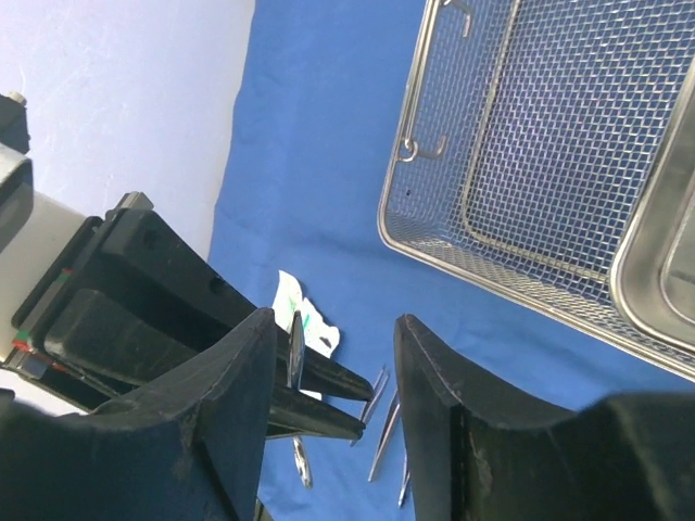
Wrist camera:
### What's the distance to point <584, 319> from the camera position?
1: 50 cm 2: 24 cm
2

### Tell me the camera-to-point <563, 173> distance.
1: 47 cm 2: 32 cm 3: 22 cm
2

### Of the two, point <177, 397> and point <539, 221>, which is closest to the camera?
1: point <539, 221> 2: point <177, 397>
2

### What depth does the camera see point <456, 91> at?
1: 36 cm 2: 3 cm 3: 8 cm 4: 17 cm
1

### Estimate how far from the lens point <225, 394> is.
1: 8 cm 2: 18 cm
1

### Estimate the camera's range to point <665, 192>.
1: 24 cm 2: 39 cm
1

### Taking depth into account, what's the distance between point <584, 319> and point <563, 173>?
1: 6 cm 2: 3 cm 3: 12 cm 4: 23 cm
3

